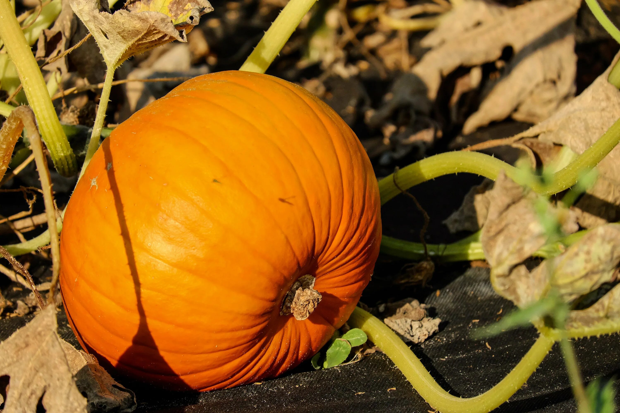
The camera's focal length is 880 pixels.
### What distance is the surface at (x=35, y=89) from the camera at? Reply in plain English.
The surface at (x=35, y=89) sits 31.2 in from the camera.

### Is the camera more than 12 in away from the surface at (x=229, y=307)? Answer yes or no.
yes

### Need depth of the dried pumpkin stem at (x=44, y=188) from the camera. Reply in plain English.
The camera sees the dried pumpkin stem at (x=44, y=188) at a depth of 24.2 in.

